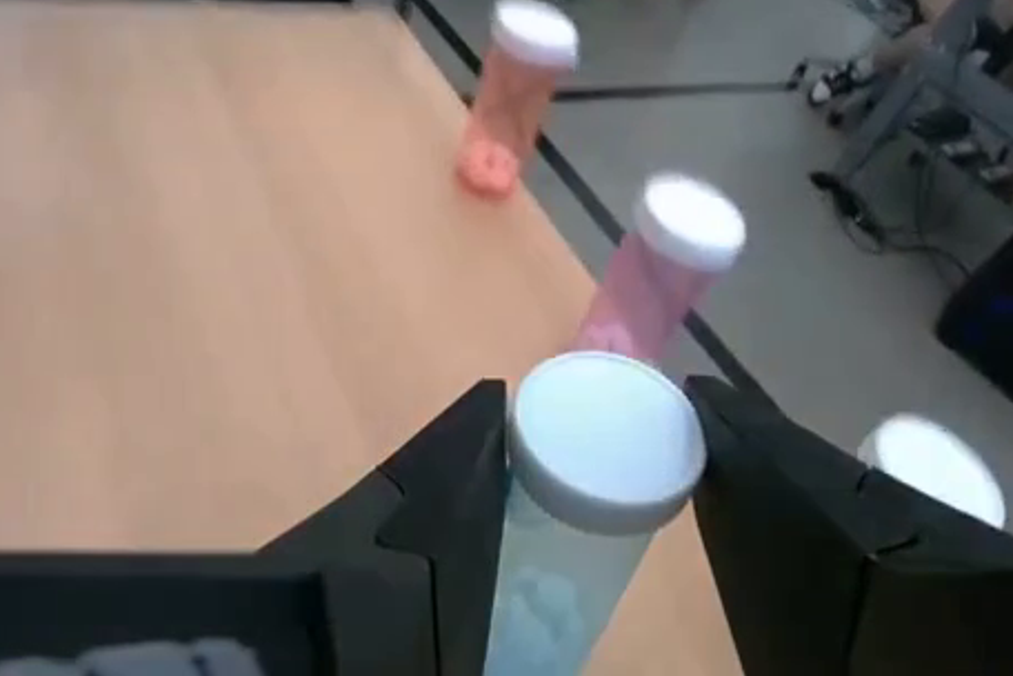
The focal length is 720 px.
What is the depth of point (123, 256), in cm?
19.1
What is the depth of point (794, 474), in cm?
7.2
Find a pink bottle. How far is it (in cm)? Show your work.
Pixel: (680, 247)
Endpoints: (615, 254), (702, 294)
Apparent size = sqrt((702 - 615)^2 + (294 - 254)^2) = 96 px
Actual size: about 2.5 cm
Depth = focal length * actual size / apparent size = 720 * 2.5 / 96 = 18.8 cm
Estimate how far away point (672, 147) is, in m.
2.411
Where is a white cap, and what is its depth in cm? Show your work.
Pixel: (605, 434)
Endpoints: (514, 414), (698, 475)
Apparent size = sqrt((698 - 514)^2 + (475 - 414)^2) = 194 px
Actual size: about 2.5 cm
Depth = focal length * actual size / apparent size = 720 * 2.5 / 194 = 9.3 cm
